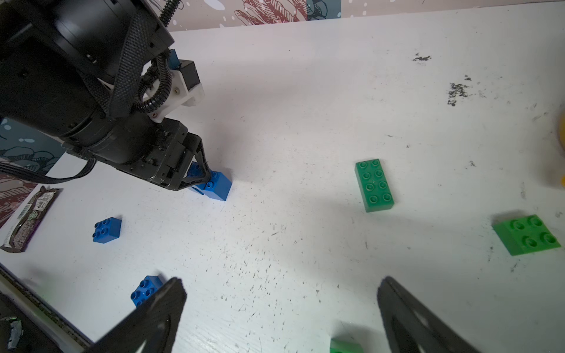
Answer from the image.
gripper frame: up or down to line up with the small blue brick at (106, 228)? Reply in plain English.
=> Move the gripper down.
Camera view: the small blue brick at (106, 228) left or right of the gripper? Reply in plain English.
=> For the small blue brick at (106, 228), it's left.
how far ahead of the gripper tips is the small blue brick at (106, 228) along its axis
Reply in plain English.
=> Looks like 19.7 centimetres.
